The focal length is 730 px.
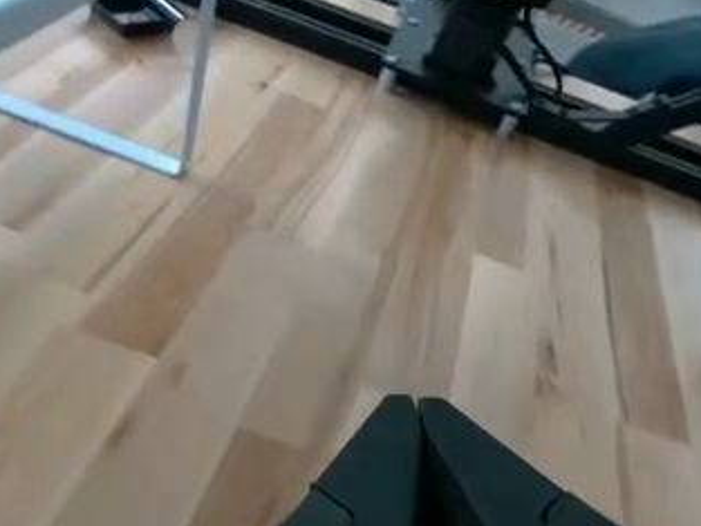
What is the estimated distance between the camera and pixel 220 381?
31.7cm

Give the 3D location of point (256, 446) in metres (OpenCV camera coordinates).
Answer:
(-0.039, 0.076, 0.295)

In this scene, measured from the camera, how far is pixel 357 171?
1.615 feet

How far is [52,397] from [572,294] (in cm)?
30.6

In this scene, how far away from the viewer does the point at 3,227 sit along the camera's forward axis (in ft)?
1.163

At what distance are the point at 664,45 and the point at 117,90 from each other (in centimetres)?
178.6

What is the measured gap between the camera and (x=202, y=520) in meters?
0.261

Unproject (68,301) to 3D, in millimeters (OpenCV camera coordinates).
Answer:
(-128, 18, 330)

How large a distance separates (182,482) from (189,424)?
0.092ft

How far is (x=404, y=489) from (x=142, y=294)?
29.2 centimetres

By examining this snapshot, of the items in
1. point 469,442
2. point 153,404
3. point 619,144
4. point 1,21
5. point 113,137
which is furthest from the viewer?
point 619,144

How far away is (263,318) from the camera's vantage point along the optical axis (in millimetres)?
356

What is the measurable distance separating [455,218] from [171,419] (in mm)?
254

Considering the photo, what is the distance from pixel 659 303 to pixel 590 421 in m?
0.146

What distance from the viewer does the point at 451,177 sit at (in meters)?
0.524

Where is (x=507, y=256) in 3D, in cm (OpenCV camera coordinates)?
(10.0, -0.4, 46.3)

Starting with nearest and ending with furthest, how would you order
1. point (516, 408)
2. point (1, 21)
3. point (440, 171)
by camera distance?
point (1, 21)
point (516, 408)
point (440, 171)

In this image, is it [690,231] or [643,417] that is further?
[690,231]

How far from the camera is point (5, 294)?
1.054 feet

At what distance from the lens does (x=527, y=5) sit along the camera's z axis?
1.913 feet

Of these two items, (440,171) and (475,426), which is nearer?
(475,426)

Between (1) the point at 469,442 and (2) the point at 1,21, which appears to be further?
(2) the point at 1,21

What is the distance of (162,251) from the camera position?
1.223 feet
